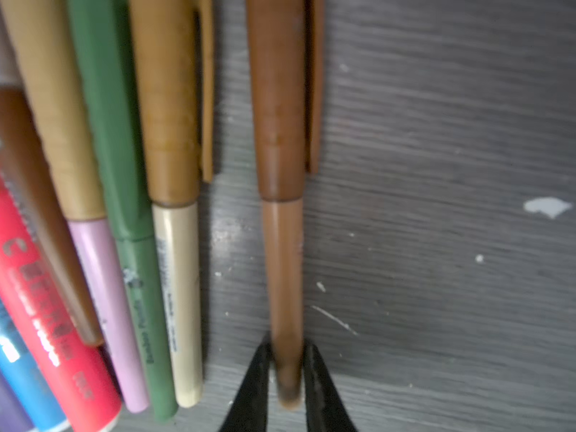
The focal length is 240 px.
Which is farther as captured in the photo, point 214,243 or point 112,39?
point 214,243

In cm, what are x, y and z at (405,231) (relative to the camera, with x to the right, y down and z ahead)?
(3.7, 0.5, 7.6)

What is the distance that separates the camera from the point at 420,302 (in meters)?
0.08

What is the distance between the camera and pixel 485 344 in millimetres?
88

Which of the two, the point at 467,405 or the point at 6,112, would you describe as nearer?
the point at 6,112

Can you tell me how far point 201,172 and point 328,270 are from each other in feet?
0.17

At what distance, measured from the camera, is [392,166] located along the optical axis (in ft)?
0.23

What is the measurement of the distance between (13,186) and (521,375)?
7.08 inches

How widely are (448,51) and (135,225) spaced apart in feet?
0.31

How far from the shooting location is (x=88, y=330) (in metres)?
0.09

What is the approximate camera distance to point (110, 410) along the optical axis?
3.91 inches

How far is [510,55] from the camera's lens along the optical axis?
0.198ft

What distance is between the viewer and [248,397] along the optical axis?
0.218ft

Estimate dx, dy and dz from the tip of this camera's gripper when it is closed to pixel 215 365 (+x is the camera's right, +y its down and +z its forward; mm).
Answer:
(-29, 6, 5)

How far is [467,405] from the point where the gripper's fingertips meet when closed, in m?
0.08

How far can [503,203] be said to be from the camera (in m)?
0.07

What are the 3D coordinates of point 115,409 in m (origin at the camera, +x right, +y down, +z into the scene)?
(-0.073, 0.077, 0.101)

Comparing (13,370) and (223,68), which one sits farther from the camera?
(13,370)

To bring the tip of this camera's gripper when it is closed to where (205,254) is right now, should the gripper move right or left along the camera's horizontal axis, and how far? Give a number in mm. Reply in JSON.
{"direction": "left", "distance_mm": 28}

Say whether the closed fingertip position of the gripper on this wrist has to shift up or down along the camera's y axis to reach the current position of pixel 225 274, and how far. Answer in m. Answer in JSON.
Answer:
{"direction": "up", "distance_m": 0.032}

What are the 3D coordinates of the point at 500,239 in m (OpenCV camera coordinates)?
(0.067, 0.007, 0.075)

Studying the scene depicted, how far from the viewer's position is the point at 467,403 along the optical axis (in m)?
0.10

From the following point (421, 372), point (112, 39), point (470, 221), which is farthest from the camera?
point (421, 372)

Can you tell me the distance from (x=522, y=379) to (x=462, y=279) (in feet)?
0.17

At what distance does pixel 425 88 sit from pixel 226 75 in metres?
0.05

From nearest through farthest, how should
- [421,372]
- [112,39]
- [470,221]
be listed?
[112,39], [470,221], [421,372]

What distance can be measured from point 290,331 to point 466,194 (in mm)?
67
